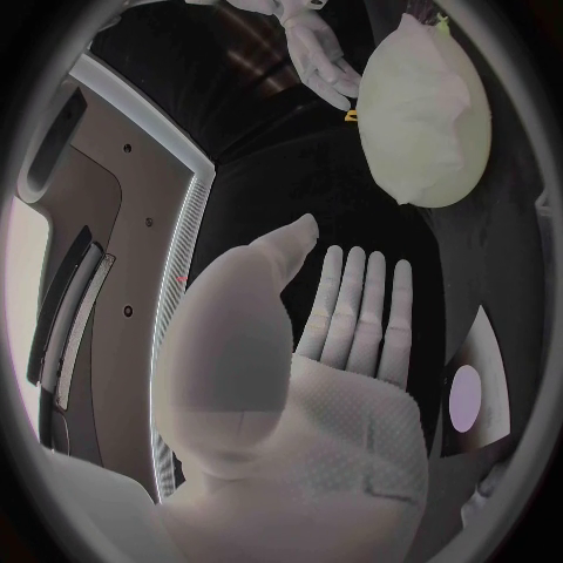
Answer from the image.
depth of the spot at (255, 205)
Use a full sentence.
Relative to the camera, the spot at (255, 205) sits at a depth of 33.7 in.
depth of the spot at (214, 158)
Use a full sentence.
Relative to the camera, the spot at (214, 158) sits at a depth of 45.2 in.
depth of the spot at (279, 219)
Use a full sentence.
Relative to the camera, the spot at (279, 219) sits at a depth of 28.8 in.
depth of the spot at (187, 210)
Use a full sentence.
Relative to the camera, the spot at (187, 210) sits at a depth of 43.2 in.
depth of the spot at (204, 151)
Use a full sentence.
Relative to the camera, the spot at (204, 151) sits at a depth of 42.2 in.
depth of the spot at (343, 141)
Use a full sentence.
Relative to the camera, the spot at (343, 141) sits at a depth of 23.8 in.
